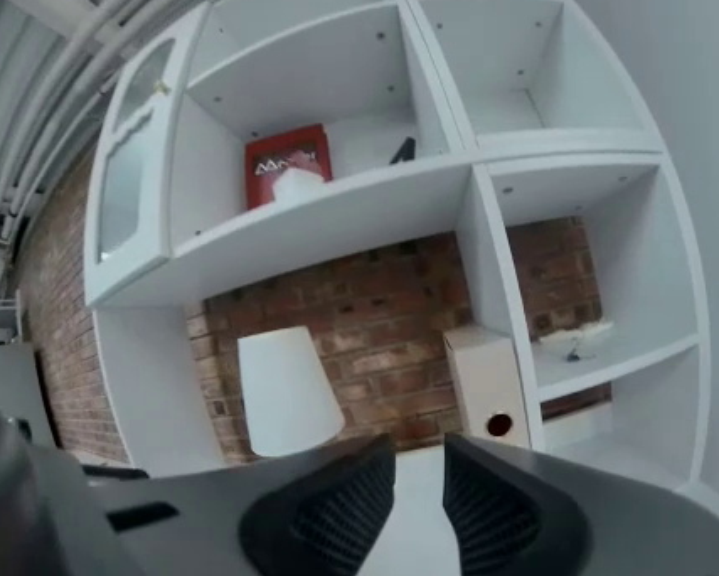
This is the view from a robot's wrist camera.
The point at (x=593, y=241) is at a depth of 0.362 m.
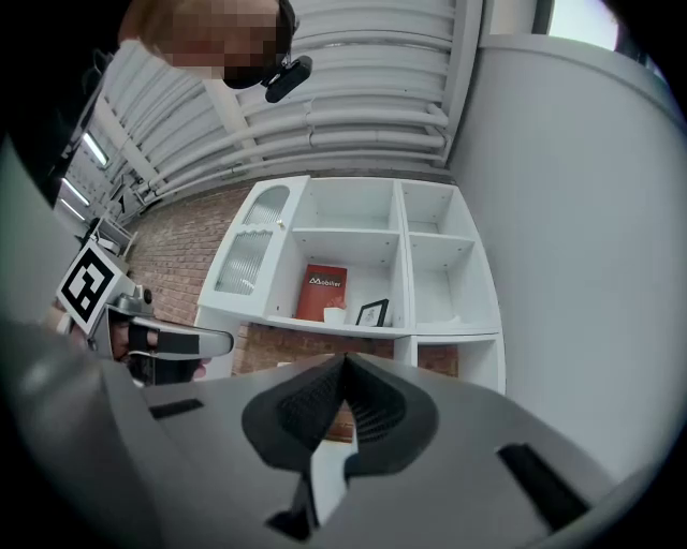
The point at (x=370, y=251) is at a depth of 0.643 m.
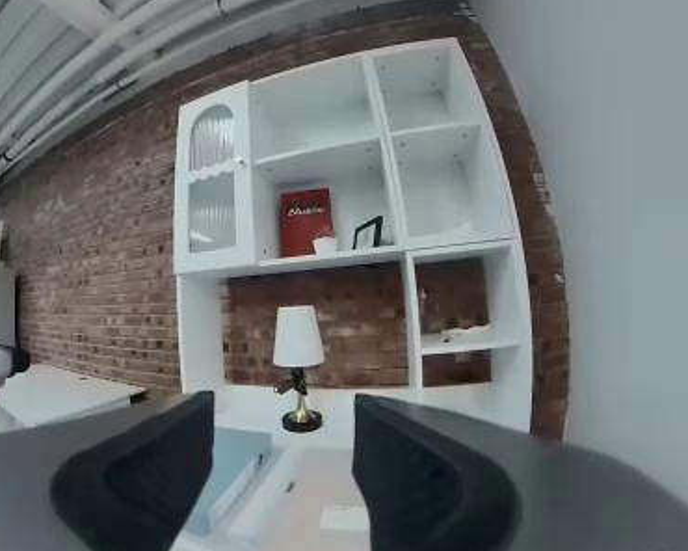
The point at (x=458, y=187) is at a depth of 0.960 m.
